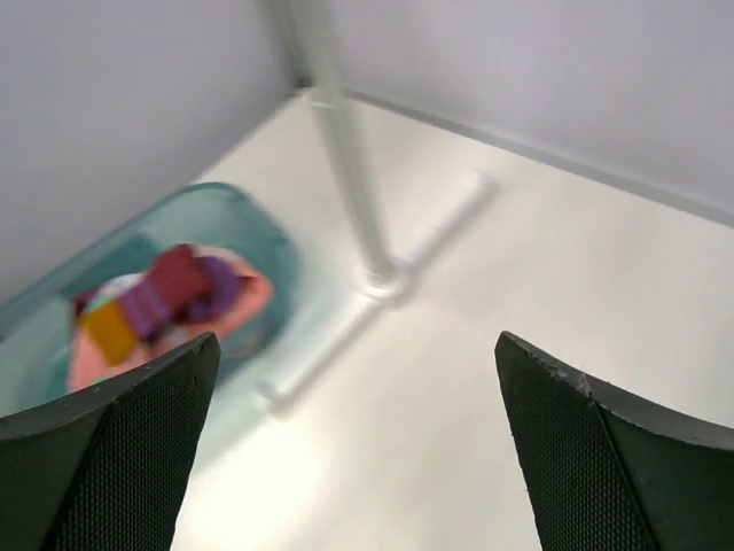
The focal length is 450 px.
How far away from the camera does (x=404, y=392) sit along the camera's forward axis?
17.37 inches

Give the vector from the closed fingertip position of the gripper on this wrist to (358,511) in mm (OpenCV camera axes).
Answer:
(-4, 181, 239)

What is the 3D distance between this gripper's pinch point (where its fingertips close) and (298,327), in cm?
37.0

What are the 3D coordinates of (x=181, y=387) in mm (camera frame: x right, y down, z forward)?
(-49, 29, 118)

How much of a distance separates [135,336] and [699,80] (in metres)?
0.596

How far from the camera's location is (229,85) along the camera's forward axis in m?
0.748

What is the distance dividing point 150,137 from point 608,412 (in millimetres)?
758

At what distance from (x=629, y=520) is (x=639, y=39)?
0.491 m

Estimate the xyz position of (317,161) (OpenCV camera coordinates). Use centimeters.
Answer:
(-7.5, -17.7, 67.4)

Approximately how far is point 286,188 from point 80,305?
302 millimetres

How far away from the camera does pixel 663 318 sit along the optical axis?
42.8cm

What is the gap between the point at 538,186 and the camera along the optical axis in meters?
0.555

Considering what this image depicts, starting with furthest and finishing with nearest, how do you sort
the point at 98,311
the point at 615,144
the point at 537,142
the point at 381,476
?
1. the point at 537,142
2. the point at 615,144
3. the point at 98,311
4. the point at 381,476

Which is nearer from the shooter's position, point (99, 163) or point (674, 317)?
point (674, 317)

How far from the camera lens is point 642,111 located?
47.2cm

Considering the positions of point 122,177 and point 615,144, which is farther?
point 122,177

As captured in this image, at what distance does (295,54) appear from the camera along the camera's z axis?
79.5 cm

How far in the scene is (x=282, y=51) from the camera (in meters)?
0.790

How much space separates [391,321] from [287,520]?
0.215 metres

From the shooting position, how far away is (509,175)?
1.886ft

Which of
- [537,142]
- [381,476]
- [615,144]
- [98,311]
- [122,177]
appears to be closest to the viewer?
[381,476]

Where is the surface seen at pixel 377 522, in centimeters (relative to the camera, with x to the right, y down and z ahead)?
(0.9, 20.7, 38.0)

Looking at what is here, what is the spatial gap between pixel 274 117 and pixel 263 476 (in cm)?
58.0

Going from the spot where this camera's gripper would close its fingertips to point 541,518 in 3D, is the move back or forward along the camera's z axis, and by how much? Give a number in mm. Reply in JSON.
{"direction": "back", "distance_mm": 37}

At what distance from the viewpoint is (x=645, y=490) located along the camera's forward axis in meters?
0.072

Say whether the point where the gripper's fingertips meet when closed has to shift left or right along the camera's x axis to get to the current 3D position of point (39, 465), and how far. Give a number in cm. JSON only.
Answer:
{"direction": "left", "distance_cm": 4.5}

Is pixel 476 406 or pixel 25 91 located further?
pixel 25 91
